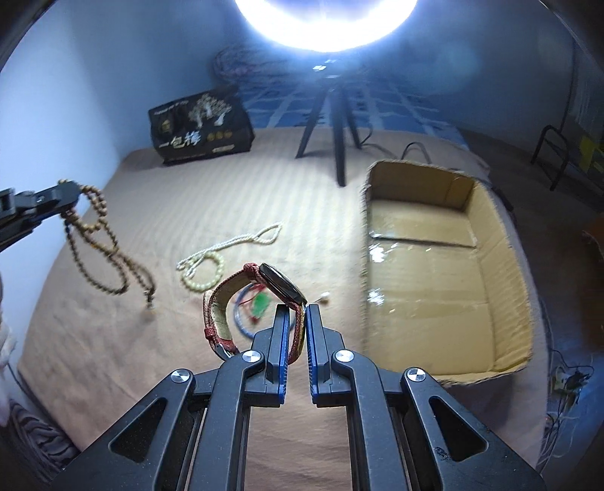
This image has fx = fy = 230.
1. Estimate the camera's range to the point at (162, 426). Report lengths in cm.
About 4.1 cm.
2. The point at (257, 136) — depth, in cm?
It's roughly 49.2 cm from the lens.
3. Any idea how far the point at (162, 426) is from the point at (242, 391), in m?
Around 0.029 m, point to point.
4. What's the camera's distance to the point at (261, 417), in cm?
The point at (261, 417) sits about 17.1 cm away.
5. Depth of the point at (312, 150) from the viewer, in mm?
Roughly 430 mm from the viewpoint.
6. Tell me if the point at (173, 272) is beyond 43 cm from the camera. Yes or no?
No.
